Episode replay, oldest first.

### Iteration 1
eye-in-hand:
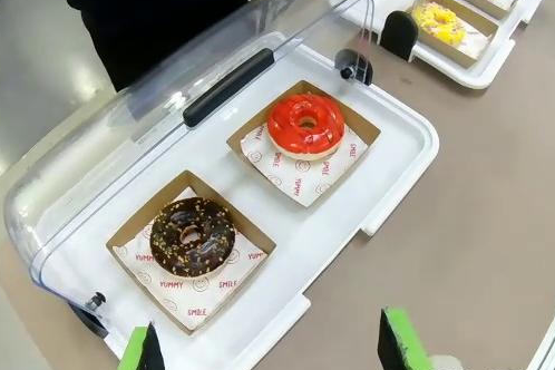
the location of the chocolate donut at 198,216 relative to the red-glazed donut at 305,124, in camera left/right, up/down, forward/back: 12.5 cm to the left, 11.6 cm down and 7.6 cm back
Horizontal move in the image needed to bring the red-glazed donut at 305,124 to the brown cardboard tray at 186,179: left.

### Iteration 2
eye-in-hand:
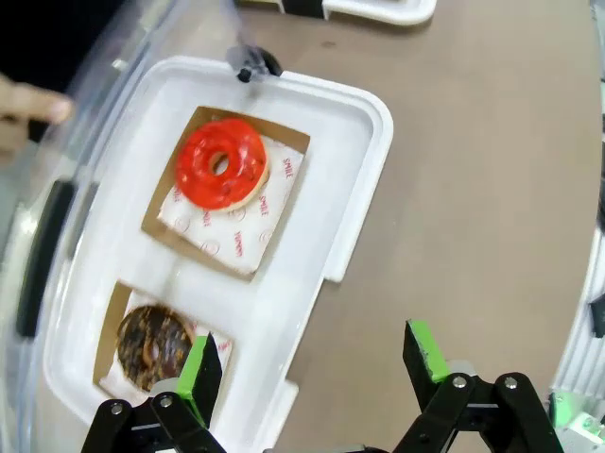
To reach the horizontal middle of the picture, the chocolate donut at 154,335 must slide right.
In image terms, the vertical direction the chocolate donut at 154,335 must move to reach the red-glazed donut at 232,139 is up.
